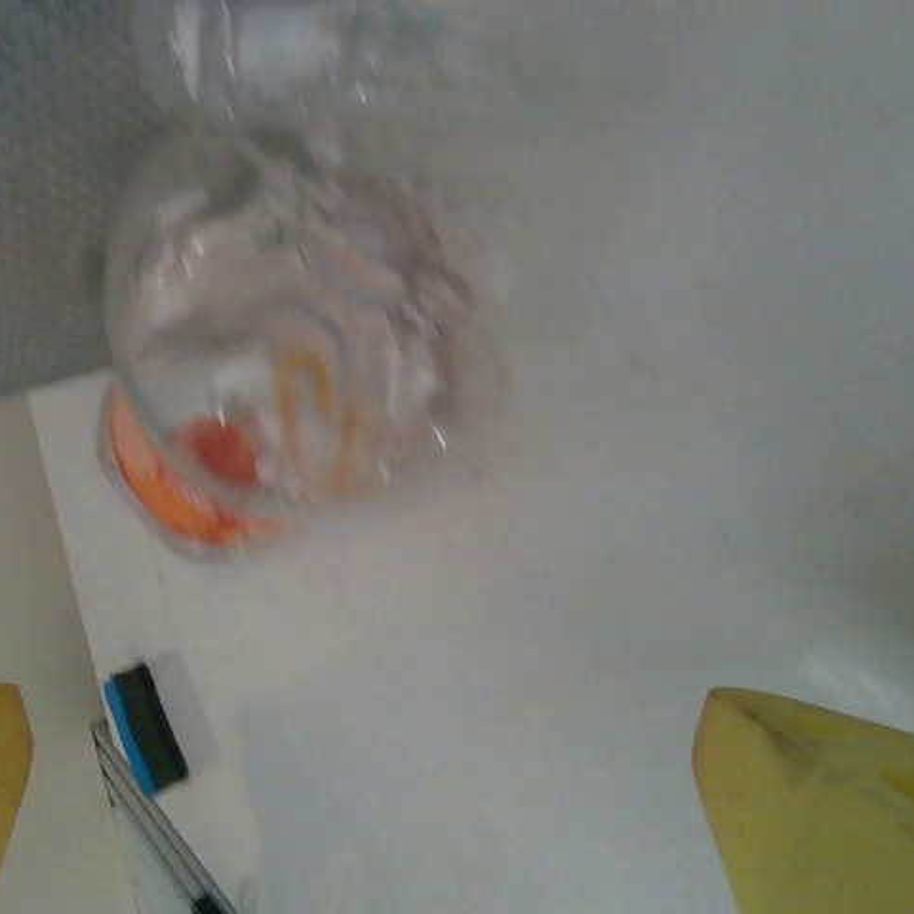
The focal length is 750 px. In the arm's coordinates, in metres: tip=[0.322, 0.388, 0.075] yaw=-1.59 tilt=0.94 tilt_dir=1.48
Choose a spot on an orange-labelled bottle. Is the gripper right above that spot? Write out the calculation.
Orange-labelled bottle: at (282, 400)
Spot straight below the gripper: (649, 574)
Error right in the image ≈ -0.036 m
Error up in the image ≈ 0.030 m
Image right, in the arm's axes = (cos(yaw), sin(yaw)) = (cos(-1.59), sin(-1.59)) = (-0.019, -1.000)
Image up, in the arm's axes = (-sin(yaw), cos(yaw)) = (1.000, -0.019)
Move = error right × image right + error up × image up = -0.036 × (-0.019, -1.000) + 0.030 × (1.000, -0.019) = (0.031, 0.035) m
New position = tip + move = (0.322, 0.388) + (0.031, 0.035) = (0.353, 0.423) m
Distance to move = √(0.031² + 0.035²) = 0.047 m
Lined up (within 0.02 m)? 0.047 ≥ 0.02, so no
